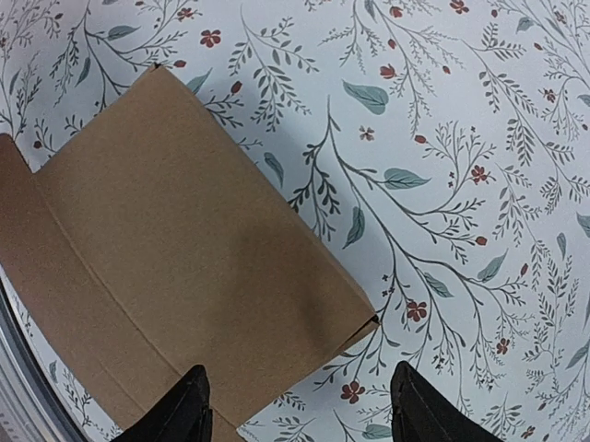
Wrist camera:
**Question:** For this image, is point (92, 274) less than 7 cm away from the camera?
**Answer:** No.

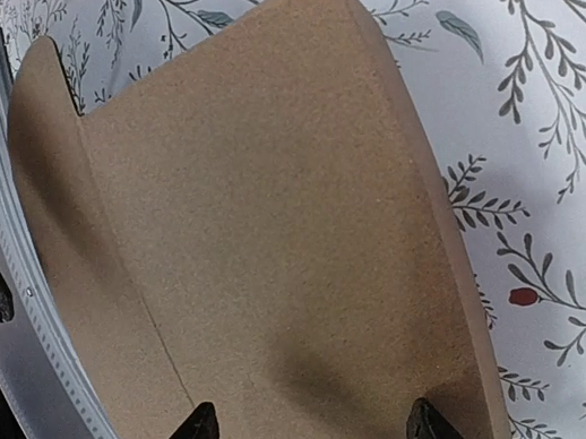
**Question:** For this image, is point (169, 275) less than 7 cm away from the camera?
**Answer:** No.

